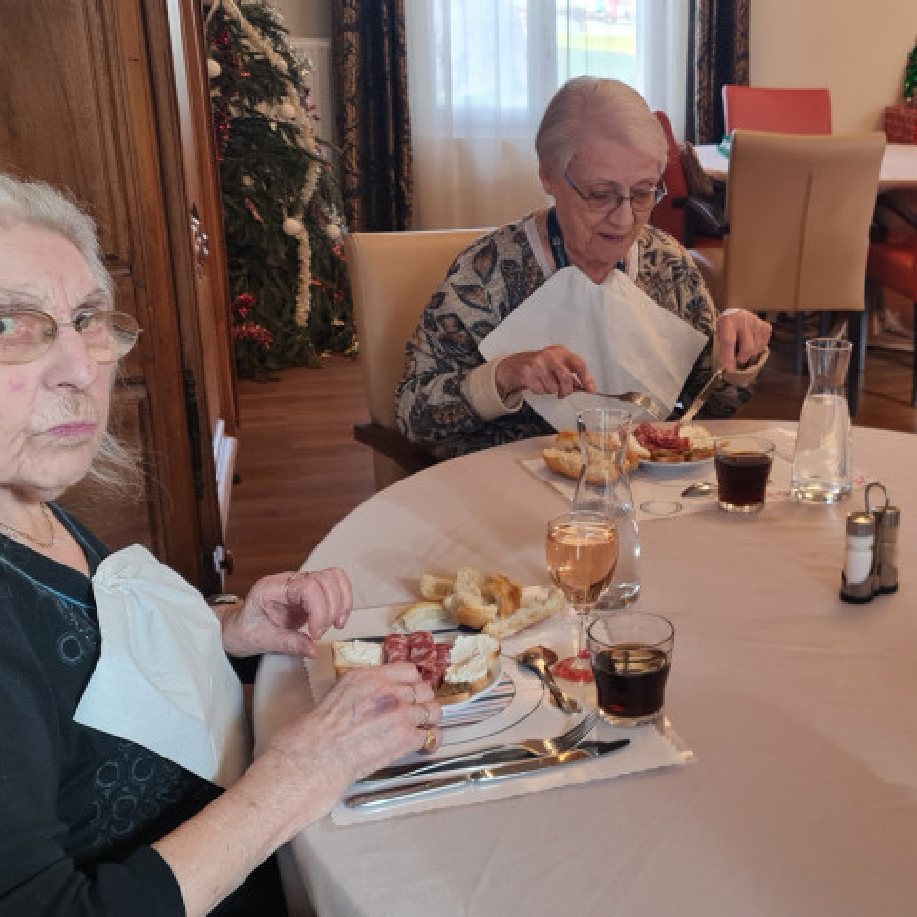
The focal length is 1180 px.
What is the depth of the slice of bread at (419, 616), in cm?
122.5
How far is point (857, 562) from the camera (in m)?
1.26
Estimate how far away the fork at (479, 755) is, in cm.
99.0
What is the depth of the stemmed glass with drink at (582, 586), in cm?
119.3
